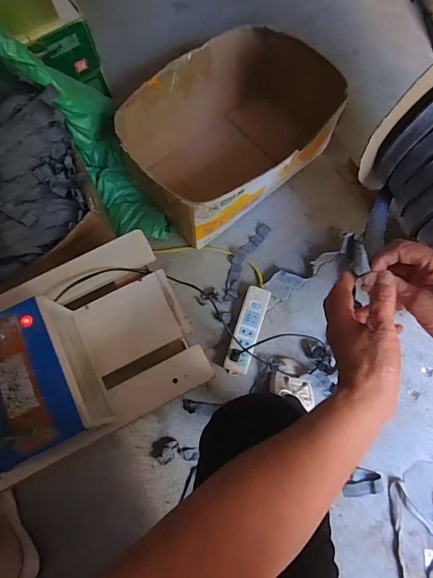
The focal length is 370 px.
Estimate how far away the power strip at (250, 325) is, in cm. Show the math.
Edge pixels: (259, 287), (232, 374)
Physical span ≈ 20.6 cm
Span in the image = √((259 - 232)² + (374 - 287)²) = 91 px
Depth = focal length · physical span / span in the image = 370 · 20.6 / 91 = 83.8 cm
